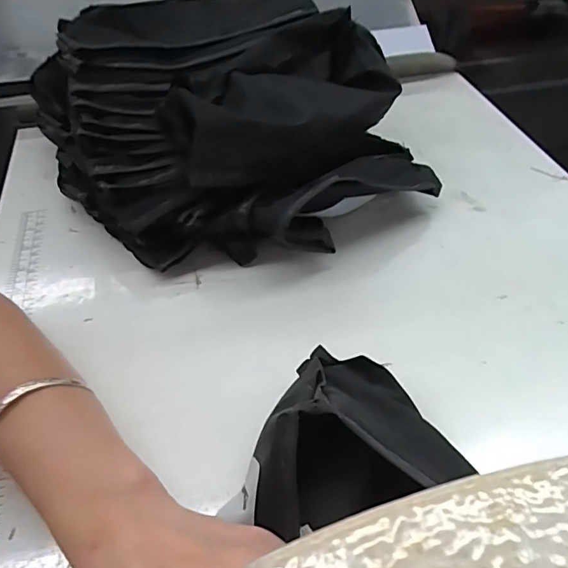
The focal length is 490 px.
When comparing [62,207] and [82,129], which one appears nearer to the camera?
[82,129]

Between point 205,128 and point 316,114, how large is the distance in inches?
3.32

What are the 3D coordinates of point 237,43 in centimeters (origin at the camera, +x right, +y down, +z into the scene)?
(-4.5, -23.1, 46.4)

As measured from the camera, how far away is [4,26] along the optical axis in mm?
788

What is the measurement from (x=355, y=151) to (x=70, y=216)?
0.264 meters

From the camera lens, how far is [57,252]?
1.341 feet

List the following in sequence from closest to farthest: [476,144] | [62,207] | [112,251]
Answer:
[112,251] → [62,207] → [476,144]

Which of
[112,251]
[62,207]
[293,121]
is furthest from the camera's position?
[62,207]

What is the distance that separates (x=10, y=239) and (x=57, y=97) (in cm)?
15.7

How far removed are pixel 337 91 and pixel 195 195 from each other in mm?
149

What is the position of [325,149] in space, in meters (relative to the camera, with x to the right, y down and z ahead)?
(0.034, -0.108, 0.391)

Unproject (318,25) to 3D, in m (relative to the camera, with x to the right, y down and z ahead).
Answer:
(0.031, -0.235, 0.439)

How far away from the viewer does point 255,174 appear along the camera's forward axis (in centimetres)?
36.1

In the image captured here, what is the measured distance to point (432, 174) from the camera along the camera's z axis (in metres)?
0.431

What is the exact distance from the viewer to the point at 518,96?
5.343 ft

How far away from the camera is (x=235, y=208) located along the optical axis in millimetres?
358

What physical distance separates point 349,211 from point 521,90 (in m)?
1.549

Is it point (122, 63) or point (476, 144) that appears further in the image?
point (476, 144)

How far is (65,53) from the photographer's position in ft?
1.462

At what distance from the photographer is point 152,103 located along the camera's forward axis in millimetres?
422

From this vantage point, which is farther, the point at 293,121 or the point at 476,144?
the point at 476,144

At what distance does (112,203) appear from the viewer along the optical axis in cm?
37.5

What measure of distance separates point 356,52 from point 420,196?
13.7 centimetres
